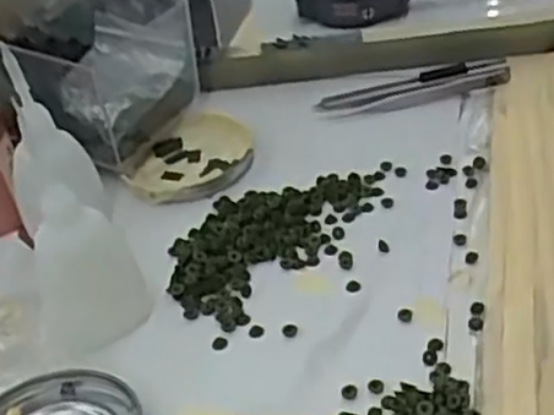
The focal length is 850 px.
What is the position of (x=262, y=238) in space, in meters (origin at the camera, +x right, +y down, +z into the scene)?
(-0.007, 0.016, 0.463)

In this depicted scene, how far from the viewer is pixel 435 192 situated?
1.577ft

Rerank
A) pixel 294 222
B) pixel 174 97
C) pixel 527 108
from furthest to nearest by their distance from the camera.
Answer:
1. pixel 174 97
2. pixel 527 108
3. pixel 294 222

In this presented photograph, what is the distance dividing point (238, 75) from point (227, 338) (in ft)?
0.78

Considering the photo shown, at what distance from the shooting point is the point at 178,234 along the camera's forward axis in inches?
19.07

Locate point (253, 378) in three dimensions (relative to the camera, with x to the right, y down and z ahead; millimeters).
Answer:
(-10, 78, 396)

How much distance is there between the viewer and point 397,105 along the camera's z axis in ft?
1.84

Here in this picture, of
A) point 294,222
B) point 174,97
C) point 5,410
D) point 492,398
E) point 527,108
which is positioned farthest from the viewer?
point 174,97

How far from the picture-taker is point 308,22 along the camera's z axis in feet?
2.15

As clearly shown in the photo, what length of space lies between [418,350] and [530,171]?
14.6 centimetres

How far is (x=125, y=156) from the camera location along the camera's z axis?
539 millimetres

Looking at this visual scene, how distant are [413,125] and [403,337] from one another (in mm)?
182

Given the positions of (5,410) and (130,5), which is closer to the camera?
(5,410)

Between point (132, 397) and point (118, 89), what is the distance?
0.23 m

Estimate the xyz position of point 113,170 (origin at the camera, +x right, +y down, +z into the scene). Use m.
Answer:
(-0.095, -0.022, 0.526)

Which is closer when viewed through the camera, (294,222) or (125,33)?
(294,222)

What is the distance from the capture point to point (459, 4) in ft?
2.18

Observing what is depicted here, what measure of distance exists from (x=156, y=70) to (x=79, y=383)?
0.737ft

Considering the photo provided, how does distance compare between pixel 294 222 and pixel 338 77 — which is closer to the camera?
pixel 294 222

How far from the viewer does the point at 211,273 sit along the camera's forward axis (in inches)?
17.68

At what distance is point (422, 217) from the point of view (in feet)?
1.53

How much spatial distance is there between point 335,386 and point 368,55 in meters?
0.28

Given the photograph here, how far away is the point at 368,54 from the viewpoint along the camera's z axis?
58.8 centimetres
